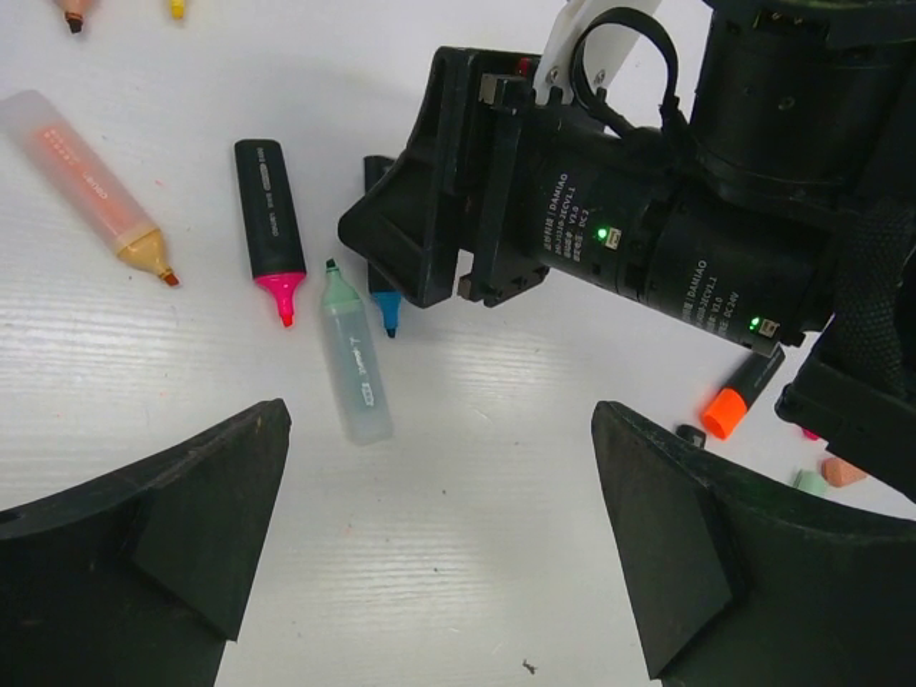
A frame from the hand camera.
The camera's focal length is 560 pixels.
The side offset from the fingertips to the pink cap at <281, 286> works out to 9 centimeters to the left.
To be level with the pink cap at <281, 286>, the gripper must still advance 13 centimeters.
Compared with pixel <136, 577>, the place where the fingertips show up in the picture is higher.
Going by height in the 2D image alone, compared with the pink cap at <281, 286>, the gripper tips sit lower.
